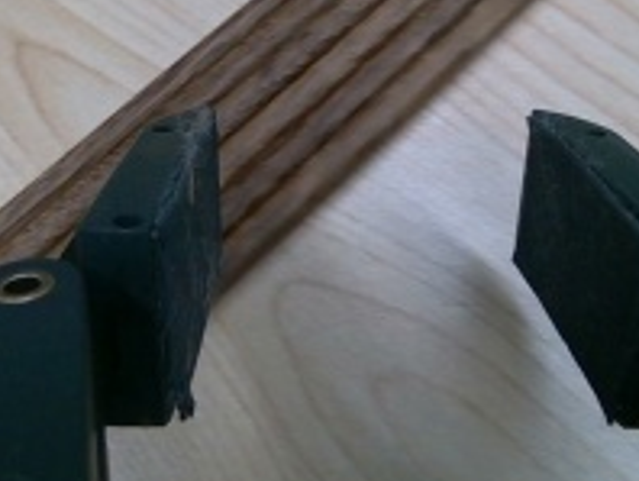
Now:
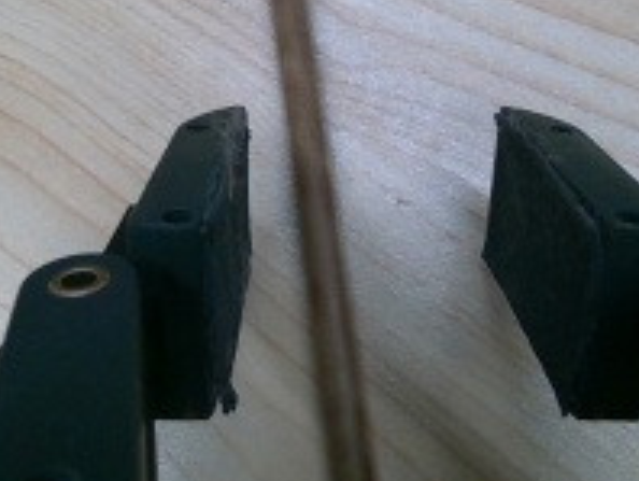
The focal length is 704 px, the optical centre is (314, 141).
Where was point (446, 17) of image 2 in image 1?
out of view
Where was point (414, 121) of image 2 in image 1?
out of view
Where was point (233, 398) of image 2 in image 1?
on the gripper
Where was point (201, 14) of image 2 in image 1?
out of view
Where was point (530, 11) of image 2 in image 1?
out of view
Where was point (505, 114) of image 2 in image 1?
on the gripper
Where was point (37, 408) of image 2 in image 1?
on the gripper
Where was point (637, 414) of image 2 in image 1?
on the gripper
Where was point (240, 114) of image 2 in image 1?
on the gripper
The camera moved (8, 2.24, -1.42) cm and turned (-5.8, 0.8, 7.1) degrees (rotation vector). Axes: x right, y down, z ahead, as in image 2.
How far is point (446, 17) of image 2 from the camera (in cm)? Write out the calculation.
In image 1: out of view, so can't triangulate
Depth by eye ≈ 12.9 cm
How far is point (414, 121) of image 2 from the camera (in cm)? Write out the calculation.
In image 1: out of view, so can't triangulate
Depth by eye ≈ 12.0 cm
